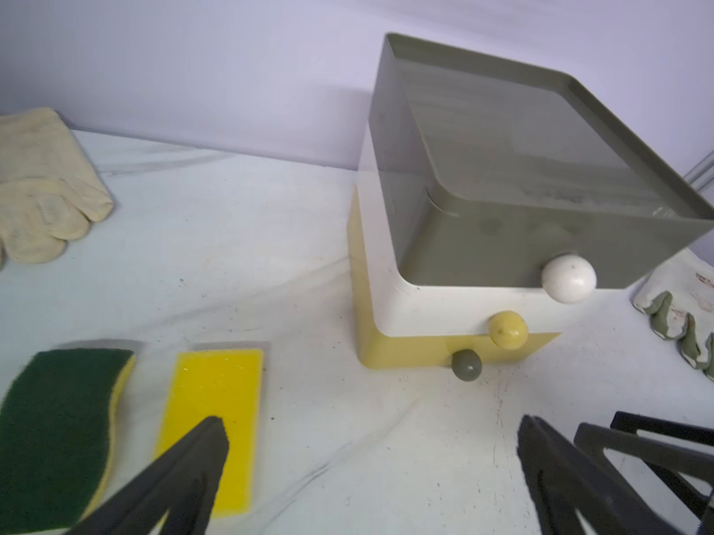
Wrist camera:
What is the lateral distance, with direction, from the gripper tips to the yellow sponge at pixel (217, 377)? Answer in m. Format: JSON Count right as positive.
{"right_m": -0.134}

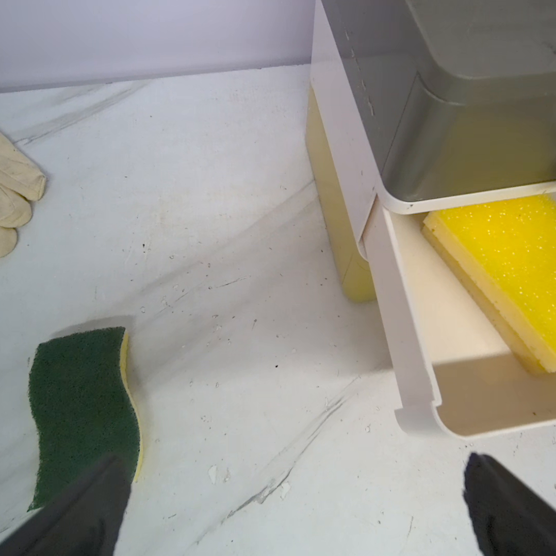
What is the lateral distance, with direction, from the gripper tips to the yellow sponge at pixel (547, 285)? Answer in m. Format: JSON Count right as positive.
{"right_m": 0.144}

